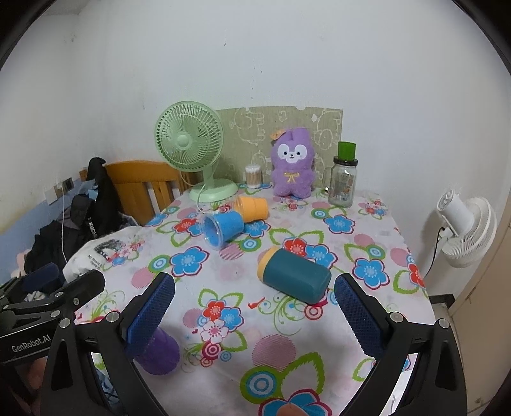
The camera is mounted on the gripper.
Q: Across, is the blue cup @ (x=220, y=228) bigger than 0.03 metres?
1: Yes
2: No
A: 1
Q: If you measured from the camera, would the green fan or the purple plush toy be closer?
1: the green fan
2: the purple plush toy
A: 1
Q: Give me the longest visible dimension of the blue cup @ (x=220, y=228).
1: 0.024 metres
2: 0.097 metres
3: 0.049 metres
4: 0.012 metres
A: 2
